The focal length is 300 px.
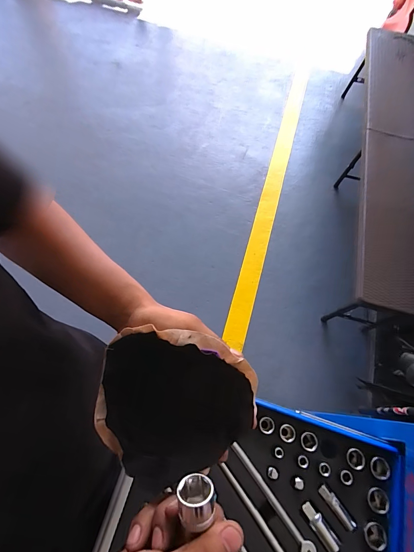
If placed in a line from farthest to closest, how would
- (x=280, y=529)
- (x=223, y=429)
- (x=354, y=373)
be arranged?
(x=354, y=373) > (x=280, y=529) > (x=223, y=429)

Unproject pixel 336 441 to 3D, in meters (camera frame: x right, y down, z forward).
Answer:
(0.204, 0.258, 0.491)

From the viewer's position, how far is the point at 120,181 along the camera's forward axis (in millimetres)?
1587

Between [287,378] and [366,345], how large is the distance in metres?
0.377

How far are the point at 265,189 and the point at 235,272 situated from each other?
584 millimetres

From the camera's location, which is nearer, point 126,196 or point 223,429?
point 223,429

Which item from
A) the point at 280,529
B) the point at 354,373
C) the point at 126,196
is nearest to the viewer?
the point at 280,529

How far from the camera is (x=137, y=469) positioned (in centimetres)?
28.7

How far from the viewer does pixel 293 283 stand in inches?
61.34

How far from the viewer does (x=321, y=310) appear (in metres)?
1.484

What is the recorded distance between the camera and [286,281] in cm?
156.8

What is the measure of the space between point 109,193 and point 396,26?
2130 mm

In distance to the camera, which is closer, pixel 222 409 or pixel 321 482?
pixel 222 409

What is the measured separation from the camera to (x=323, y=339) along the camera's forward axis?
1430 millimetres

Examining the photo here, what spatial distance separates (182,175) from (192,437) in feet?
5.342

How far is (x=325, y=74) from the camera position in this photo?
7.031ft

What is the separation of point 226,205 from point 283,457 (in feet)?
4.620

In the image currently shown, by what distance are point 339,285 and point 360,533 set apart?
1158mm

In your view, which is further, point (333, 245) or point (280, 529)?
point (333, 245)

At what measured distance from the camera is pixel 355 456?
19.43 inches

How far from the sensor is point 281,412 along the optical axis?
493 millimetres

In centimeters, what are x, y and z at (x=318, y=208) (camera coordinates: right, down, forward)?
(63.6, -39.8, 169.9)

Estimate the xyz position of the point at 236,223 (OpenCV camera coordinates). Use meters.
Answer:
(0.162, -0.303, 1.653)
